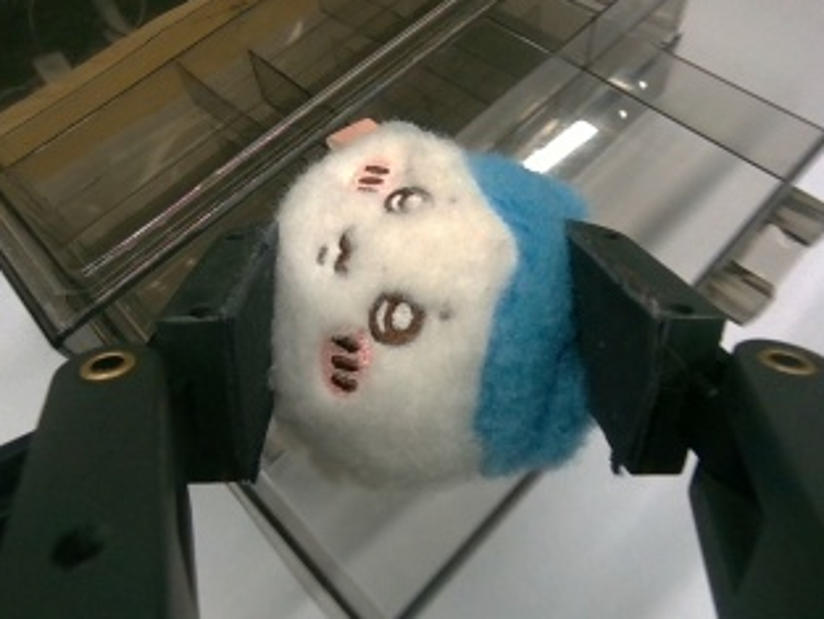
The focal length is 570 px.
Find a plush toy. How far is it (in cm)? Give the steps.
Position in the image: (427, 375)
Endpoints: (276, 306), (571, 298)
Span in the image = sqrt((571 - 276)**2 + (306 - 298)**2) = 295 px
Real span ~ 4.9 cm
Distance = focal length * real span / span in the image = 570 * 4.9 / 295 = 9.5 cm
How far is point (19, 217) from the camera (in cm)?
12.6
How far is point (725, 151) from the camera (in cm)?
23.6
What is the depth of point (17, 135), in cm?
19.5
